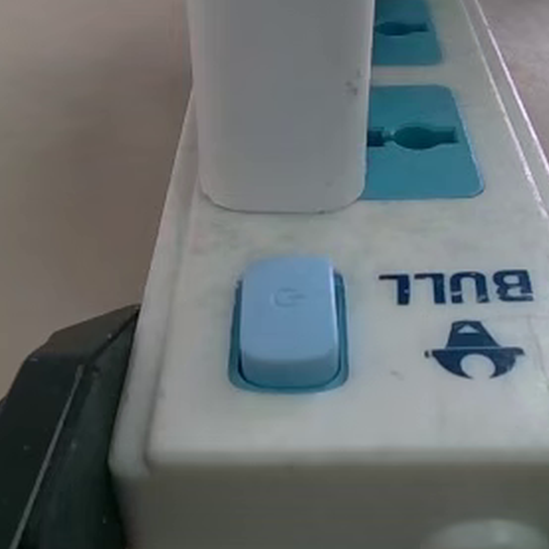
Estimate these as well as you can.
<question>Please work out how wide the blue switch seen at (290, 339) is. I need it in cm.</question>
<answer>1.2</answer>
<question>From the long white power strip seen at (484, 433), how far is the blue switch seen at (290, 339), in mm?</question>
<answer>22</answer>
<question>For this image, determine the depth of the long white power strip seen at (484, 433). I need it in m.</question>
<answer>0.079</answer>
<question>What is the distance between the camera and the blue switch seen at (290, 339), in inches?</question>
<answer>3.3</answer>
